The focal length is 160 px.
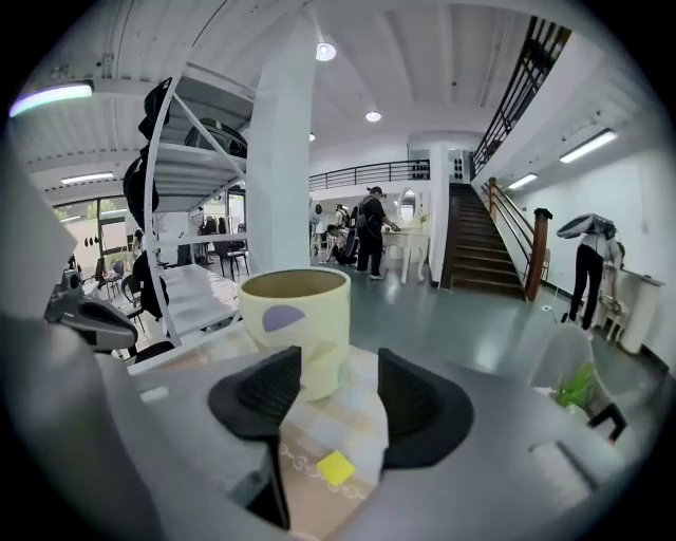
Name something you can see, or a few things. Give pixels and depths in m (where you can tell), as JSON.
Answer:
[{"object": "container", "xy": [296, 317], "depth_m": 0.172}, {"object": "block", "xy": [336, 467]}]

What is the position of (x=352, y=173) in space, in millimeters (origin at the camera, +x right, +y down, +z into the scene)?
(471, -3787, 5636)

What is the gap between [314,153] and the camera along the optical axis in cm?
572.6

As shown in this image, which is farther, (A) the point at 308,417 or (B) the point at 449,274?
(B) the point at 449,274

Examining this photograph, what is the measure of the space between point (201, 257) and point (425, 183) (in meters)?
7.206

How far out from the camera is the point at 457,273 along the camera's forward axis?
7.298 ft

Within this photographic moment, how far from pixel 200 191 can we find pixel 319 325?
165.6 cm

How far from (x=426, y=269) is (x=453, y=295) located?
1294 millimetres

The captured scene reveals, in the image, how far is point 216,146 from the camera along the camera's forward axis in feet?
1.708

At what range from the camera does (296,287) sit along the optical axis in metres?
0.330

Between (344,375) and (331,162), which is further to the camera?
(331,162)

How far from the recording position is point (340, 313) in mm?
208

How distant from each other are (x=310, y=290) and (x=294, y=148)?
72.1 centimetres

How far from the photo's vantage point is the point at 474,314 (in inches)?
55.29

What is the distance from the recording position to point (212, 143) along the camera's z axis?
50.2cm

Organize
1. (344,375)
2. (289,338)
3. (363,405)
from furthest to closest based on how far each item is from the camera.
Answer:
(344,375)
(363,405)
(289,338)

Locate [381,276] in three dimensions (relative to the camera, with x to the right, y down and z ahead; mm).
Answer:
(735, 94, 2758)

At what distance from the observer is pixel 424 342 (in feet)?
3.629
